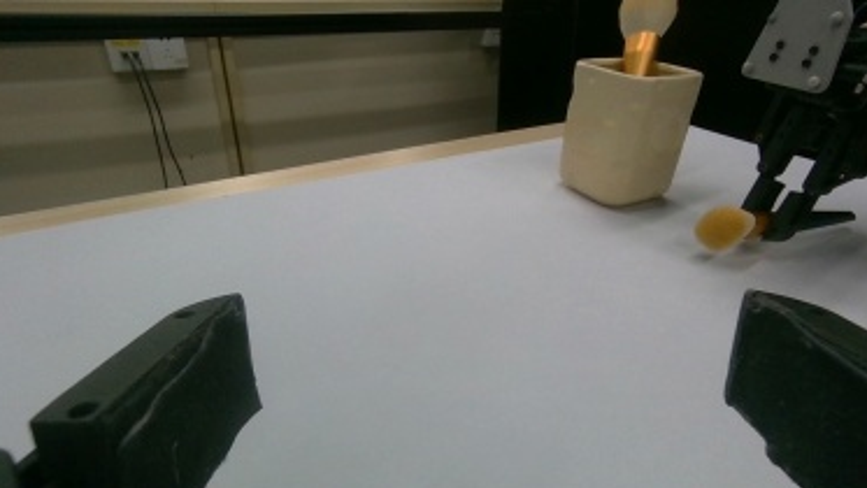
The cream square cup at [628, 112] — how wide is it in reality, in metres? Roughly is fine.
Close to 0.10 metres.
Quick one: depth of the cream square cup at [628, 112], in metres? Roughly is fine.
0.39 metres from the camera.
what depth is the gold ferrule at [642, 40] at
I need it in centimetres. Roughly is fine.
40 centimetres from the camera.
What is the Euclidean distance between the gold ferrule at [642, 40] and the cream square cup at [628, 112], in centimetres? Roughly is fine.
They're about 7 centimetres apart.
